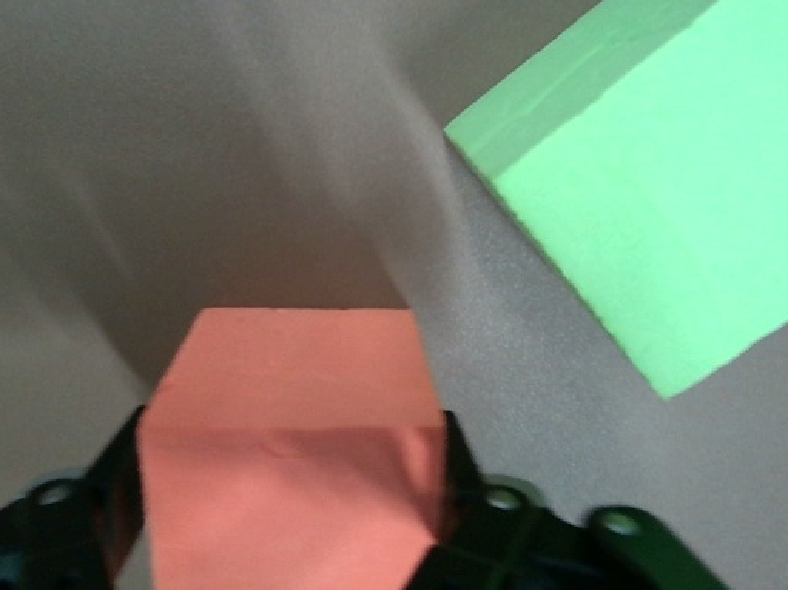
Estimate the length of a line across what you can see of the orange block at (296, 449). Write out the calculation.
Actual size ≈ 6.0 cm
Endpoints: (138, 449), (446, 449)
Apparent size = 446 − 138 = 308 px
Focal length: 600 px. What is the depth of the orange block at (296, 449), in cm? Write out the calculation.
Distance from the camera = focal length × actual size / apparent size = 600 × 6.0 / 308 = 11.7 cm
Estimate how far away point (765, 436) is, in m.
0.19
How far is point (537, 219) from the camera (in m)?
0.11
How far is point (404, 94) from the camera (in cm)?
16.1
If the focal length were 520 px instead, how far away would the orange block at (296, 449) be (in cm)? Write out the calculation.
Distance from the camera = focal length × actual size / apparent size = 520 × 6.0 / 308 = 10.1 cm
